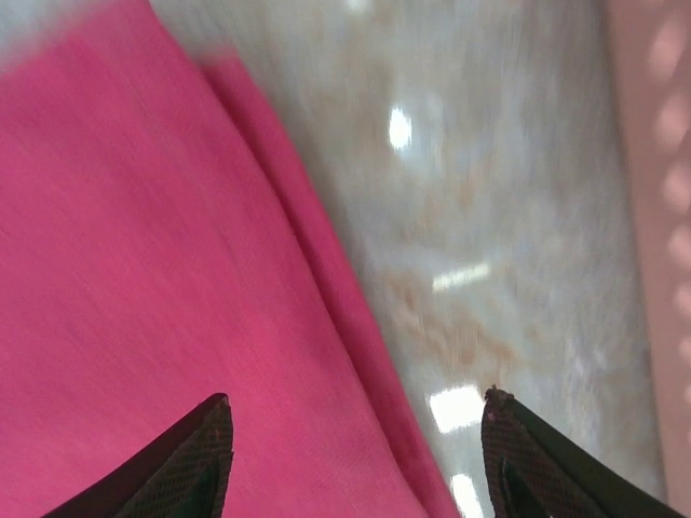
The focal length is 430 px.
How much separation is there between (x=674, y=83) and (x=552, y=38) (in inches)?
1.24

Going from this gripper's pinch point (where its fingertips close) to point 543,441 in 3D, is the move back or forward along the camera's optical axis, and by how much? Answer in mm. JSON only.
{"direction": "back", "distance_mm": 27}

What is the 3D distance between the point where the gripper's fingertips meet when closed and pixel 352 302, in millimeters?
35

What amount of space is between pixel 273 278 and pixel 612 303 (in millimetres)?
101

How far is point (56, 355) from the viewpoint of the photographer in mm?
123

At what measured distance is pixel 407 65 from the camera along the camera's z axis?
0.345 ft

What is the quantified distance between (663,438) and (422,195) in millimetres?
113

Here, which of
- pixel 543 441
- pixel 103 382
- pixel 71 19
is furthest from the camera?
pixel 103 382

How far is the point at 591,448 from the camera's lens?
0.467 ft

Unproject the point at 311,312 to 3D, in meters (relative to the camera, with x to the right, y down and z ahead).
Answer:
(-0.011, 0.015, 0.123)

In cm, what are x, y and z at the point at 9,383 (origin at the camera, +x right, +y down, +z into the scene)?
(-10.1, 3.7, 12.5)

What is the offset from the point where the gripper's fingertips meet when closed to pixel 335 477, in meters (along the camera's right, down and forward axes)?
(-0.007, 0.038, 0.046)

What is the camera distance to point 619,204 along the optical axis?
118 millimetres

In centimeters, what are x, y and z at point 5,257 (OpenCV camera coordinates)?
(-9.3, -0.1, 11.4)

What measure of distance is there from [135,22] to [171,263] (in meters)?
0.060

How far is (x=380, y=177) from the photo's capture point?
0.113 metres

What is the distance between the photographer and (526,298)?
0.410 feet

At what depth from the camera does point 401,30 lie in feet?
0.337

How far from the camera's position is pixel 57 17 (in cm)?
9.9

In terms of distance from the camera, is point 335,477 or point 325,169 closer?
point 325,169

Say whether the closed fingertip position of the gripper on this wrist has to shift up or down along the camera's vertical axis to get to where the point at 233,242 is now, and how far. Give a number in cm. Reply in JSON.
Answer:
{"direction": "up", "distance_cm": 4.0}

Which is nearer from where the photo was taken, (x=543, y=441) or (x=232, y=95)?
(x=543, y=441)

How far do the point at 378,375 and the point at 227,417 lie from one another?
5.2cm

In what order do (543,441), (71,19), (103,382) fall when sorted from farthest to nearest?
1. (103,382)
2. (71,19)
3. (543,441)

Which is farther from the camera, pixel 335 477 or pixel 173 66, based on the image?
pixel 335 477

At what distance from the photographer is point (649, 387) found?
136 millimetres

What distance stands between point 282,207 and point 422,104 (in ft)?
0.148
